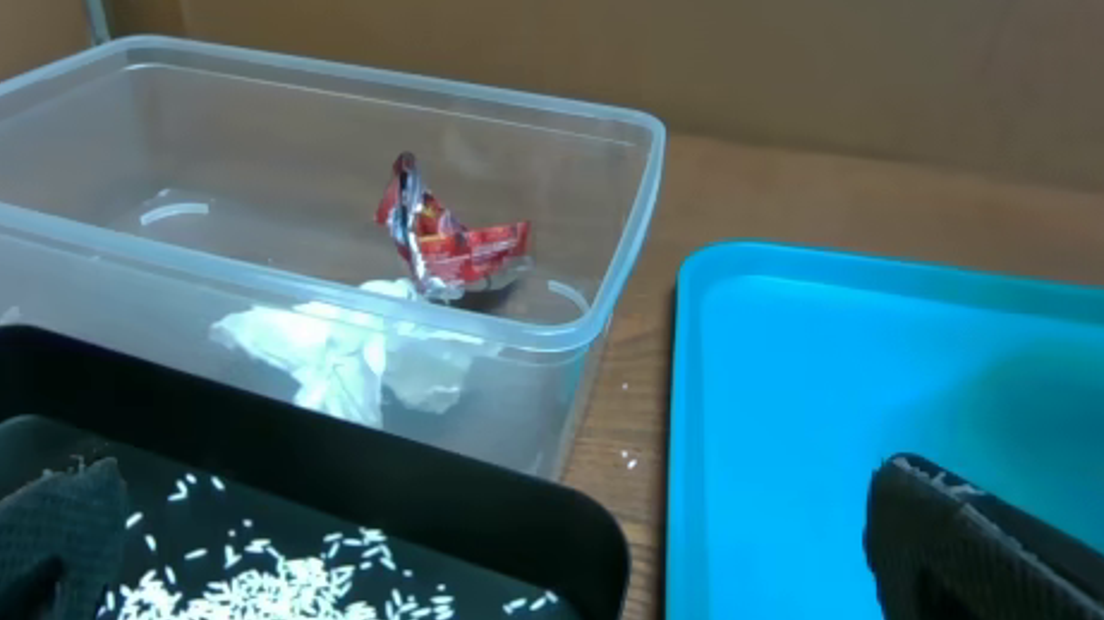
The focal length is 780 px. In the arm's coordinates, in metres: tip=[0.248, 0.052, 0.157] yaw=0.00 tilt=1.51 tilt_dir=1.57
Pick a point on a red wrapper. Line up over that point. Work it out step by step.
Red wrapper: at (463, 259)
Where the gripper would land: below the image
Error right in the image ≈ -0.011 m
Error up in the image ≈ 0.224 m
Image right, in the arm's axes = (cos(yaw), sin(yaw)) = (cos(0.00), sin(0.00)) = (1.000, 0.000)
Image up, in the arm's axes = (-sin(yaw), cos(yaw)) = (0.000, 1.000)
Move = error right × image right + error up × image up = -0.011 × (1.000, 0.000) + 0.224 × (0.000, 1.000) = (-0.011, 0.224) m
New position = tip + move = (0.248, 0.052) + (-0.011, 0.224) = (0.237, 0.276) m
Distance to move = √((-0.011)² + 0.224²) = 0.224 m
Lined up before the move (within 0.02 m)? 0.224 ≥ 0.02, so no
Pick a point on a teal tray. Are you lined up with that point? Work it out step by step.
Teal tray: at (1076, 391)
Where the gripper would land: below the image
Error right in the image ≈ 0.281 m
Error up in the image ≈ 0.211 m
Image right, in the arm's axes = (cos(yaw), sin(yaw)) = (cos(0.00), sin(0.00)) = (1.000, 0.000)
Image up, in the arm's axes = (-sin(yaw), cos(yaw)) = (0.000, 1.000)
Move = error right × image right + error up × image up = 0.281 × (1.000, 0.000) + 0.211 × (0.000, 1.000) = (0.281, 0.211) m
New position = tip + move = (0.248, 0.052) + (0.281, 0.211) = (0.529, 0.263) m
Distance to move = √(0.281² + 0.211²) = 0.351 m
Lined up (within 0.02 m)? 0.351 ≥ 0.02, so no
